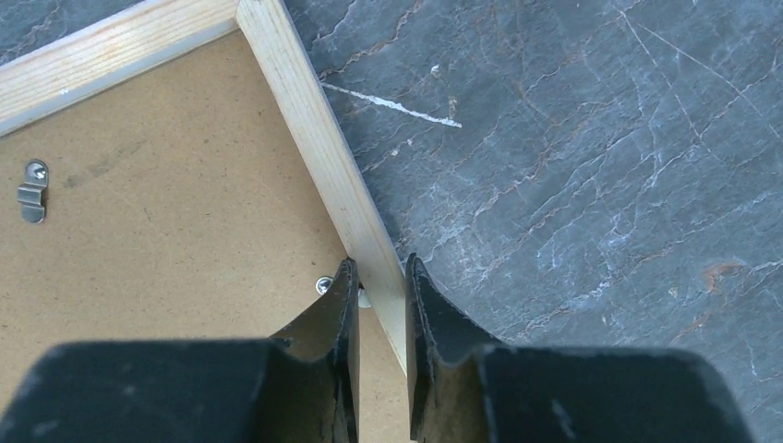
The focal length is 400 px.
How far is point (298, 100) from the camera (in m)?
0.139
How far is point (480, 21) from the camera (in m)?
0.150
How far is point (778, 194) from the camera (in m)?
0.170
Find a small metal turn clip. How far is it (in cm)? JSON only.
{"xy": [32, 192], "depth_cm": 14.8}
